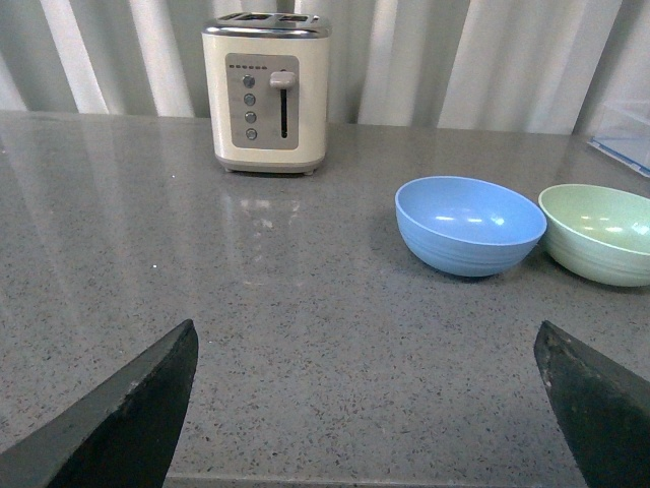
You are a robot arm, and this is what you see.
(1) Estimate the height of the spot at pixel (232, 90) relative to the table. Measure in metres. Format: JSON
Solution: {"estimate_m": 0.118}
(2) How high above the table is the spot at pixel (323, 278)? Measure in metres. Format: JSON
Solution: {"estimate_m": 0.000}
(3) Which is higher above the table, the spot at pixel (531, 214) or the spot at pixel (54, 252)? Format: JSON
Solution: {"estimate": "spot at pixel (531, 214)"}
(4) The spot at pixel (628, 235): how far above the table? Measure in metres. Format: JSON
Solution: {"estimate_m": 0.019}
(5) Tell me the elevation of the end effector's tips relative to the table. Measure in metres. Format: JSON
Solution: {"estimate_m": 0.145}
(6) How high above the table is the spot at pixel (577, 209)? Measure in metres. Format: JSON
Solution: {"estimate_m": 0.034}
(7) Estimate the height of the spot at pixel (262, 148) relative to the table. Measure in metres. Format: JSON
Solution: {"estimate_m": 0.047}
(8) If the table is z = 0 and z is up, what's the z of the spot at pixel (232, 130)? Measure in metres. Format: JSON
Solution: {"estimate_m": 0.069}
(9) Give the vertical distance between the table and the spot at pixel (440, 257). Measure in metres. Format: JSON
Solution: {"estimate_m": 0.030}
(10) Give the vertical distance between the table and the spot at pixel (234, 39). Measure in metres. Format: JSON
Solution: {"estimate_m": 0.173}
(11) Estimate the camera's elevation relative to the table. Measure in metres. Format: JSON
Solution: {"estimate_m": 0.217}
